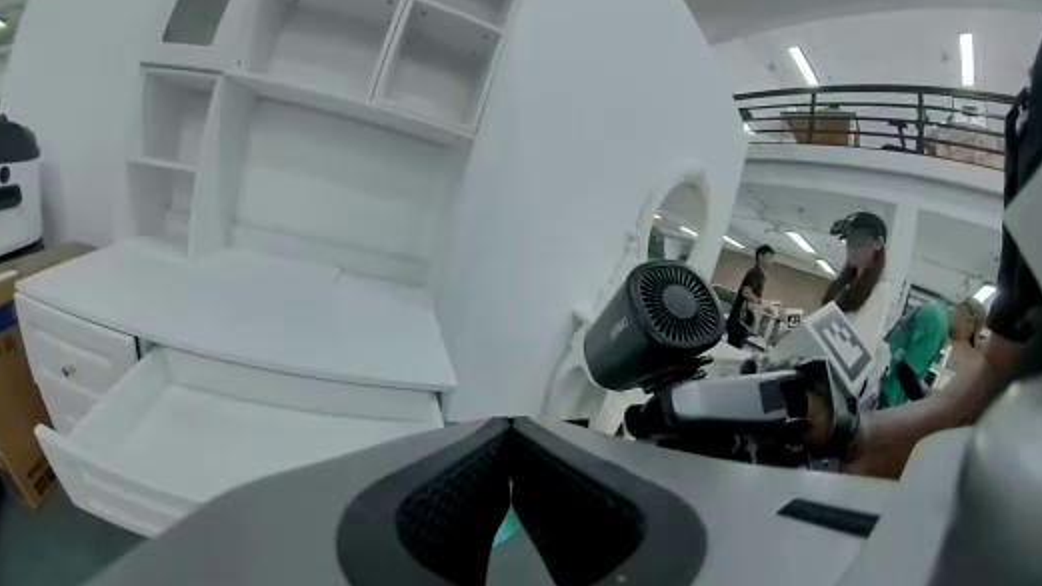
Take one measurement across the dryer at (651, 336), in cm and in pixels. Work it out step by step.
True span ≈ 6.1 cm
Edge pixels: (621, 286), (670, 367)
Apparent span = √((670 - 621)² + (367 - 286)²) = 95 px
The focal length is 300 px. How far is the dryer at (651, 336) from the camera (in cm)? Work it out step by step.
Depth = focal length · true span / apparent span = 300 · 6.1 / 95 = 19.3 cm
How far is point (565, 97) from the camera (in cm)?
108.6
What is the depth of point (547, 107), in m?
1.07
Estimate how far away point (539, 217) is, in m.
1.19
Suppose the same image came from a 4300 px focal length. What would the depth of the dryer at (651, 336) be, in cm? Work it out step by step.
Depth = focal length · true span / apparent span = 4300 · 6.1 / 95 = 276.1 cm
